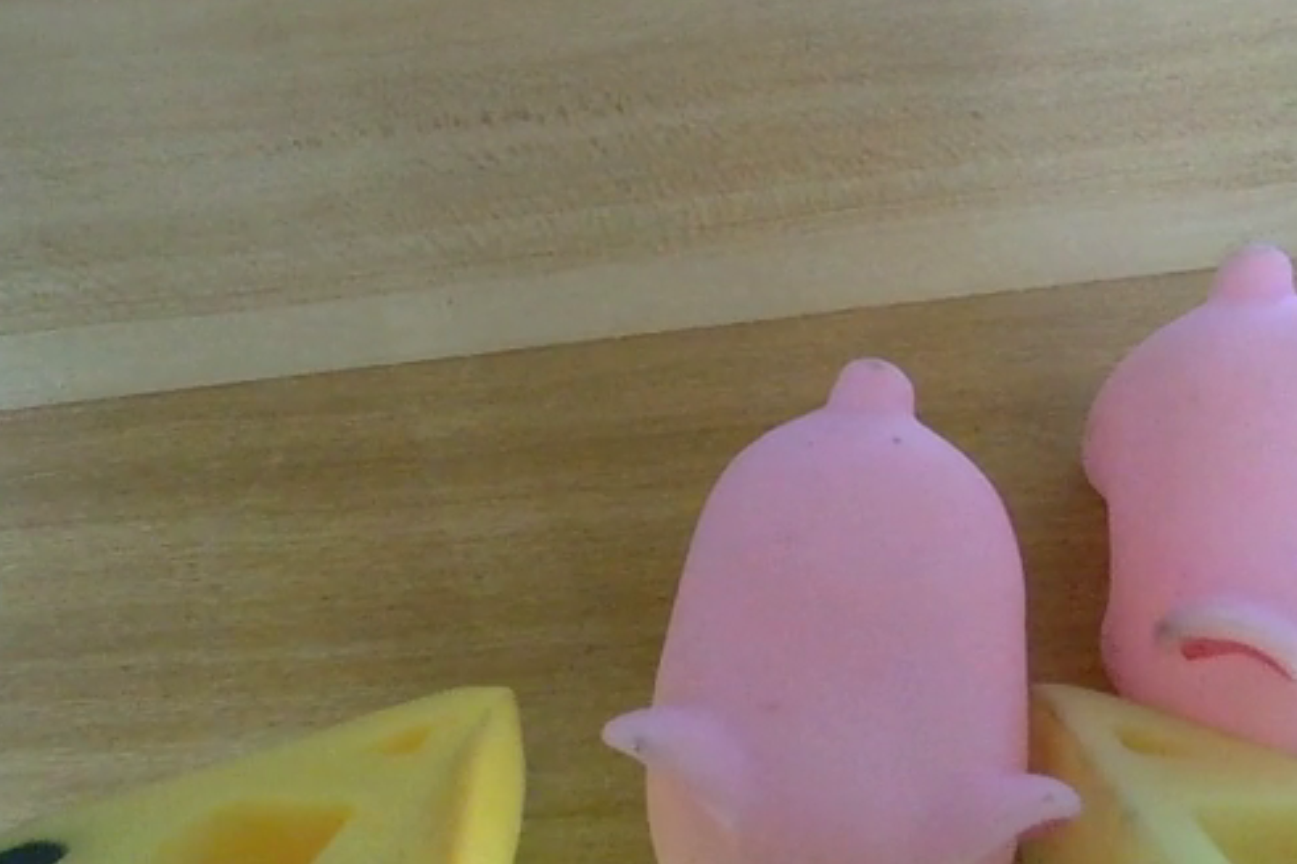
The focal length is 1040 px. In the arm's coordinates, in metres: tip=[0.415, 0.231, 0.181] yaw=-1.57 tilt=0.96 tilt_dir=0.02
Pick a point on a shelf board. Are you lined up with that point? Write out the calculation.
Shelf board: pixel (579, 77)
Spot straight below the gripper: (773, 738)
Error right in the image ≈ -0.025 m
Error up in the image ≈ 0.082 m
Image right, in the arm's axes = (cos(yaw), sin(yaw)) = (cos(-1.57), sin(-1.57)) = (0.001, -1.000)
Image up, in the arm's axes = (-sin(yaw), cos(yaw)) = (1.000, 0.001)
Move = error right × image right + error up × image up = -0.025 × (0.001, -1.000) + 0.082 × (1.000, 0.001) = (0.082, 0.025) m
New position = tip + move = (0.415, 0.231) + (0.082, 0.025) = (0.497, 0.256) m
Length of the move = √(0.082² + 0.025²) = 0.086 m
Lined up (within 0.02 m)? 0.086 ≥ 0.02, so no
